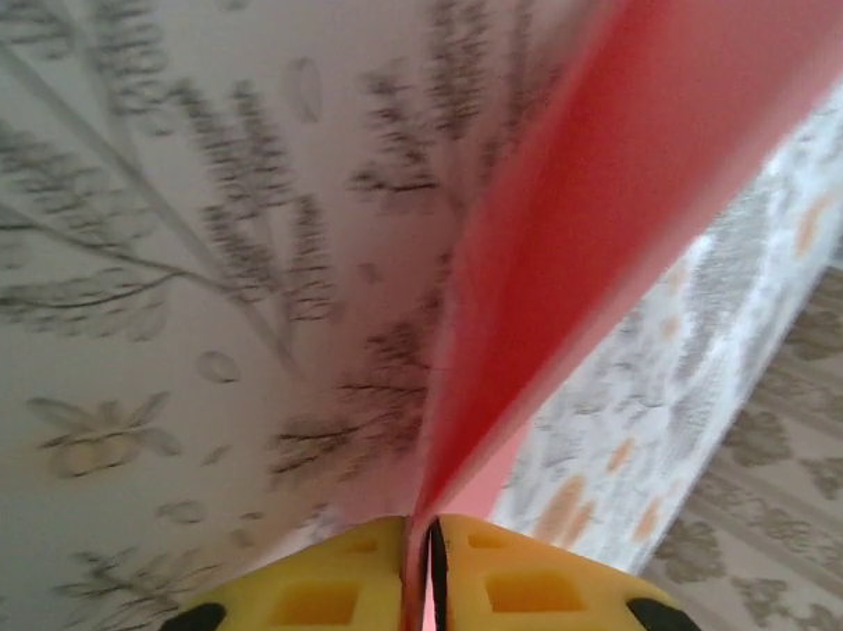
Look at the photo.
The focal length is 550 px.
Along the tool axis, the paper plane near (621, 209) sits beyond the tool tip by 4 centimeters.
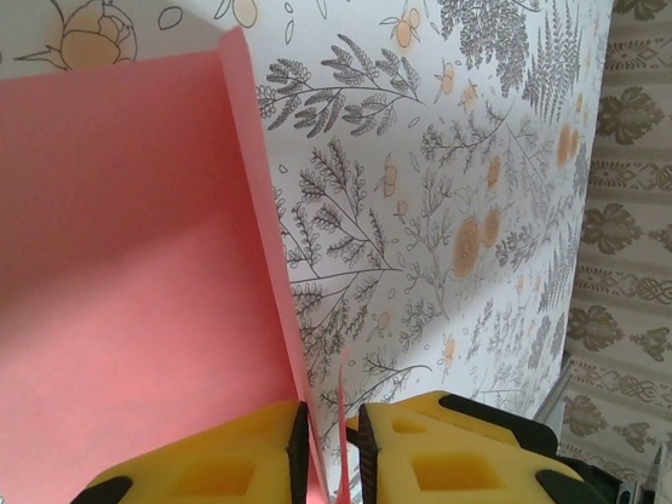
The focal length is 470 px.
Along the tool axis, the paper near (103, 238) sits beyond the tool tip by 3 centimeters.
